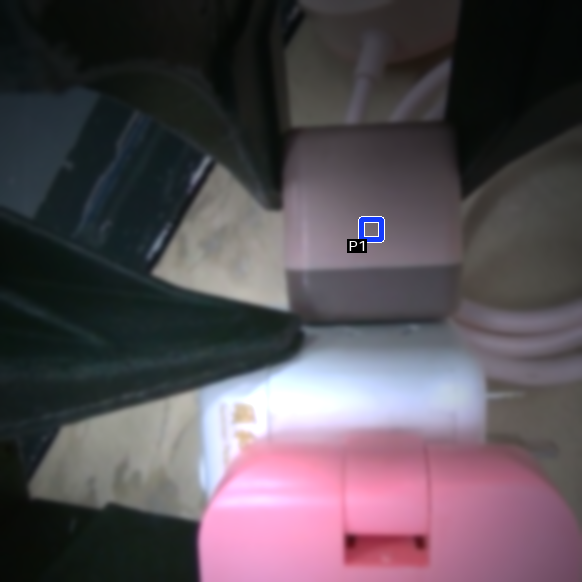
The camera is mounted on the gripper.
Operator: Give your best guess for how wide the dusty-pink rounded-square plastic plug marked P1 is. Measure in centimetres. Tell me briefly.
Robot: Around 4.0 centimeters, I'd say.
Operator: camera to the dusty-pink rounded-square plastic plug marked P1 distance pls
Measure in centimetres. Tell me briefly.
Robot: Roughly 11.6 centimeters.
